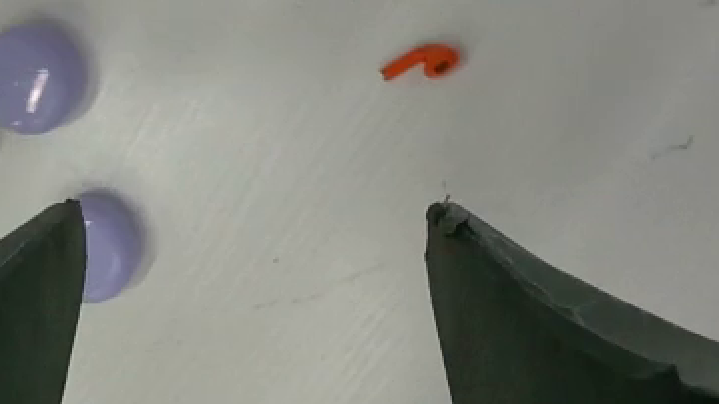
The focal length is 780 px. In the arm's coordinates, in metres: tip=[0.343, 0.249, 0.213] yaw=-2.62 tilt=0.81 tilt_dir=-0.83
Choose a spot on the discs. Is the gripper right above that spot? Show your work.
Discs: pixel (32, 76)
Where the gripper would land: (356, 123)
Gap right in the image ≈ -0.139 m
Gap up in the image ≈ 0.020 m
Image right, in the arm's axes = (cos(yaw), sin(yaw)) = (cos(-2.62), sin(-2.62)) = (-0.867, -0.498)
Image up, in the arm's axes = (-sin(yaw), cos(yaw)) = (0.498, -0.867)
Move = gap right · image right + gap up · image up = -0.139 · (-0.867, -0.498) + 0.020 · (0.498, -0.867) = (0.130, 0.052) m
Target = tip + move = (0.343, 0.249) + (0.130, 0.052) = (0.473, 0.301) m
Distance to move = √(0.130² + 0.052²) = 0.140 m
Lined up (within 0.02 m)? 0.140 ≥ 0.02, so no
